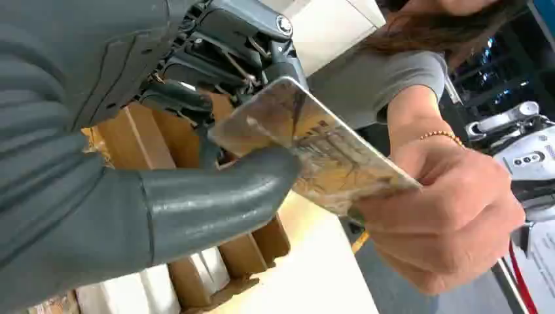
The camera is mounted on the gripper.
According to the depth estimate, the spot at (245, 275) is 25.2 cm from the camera.
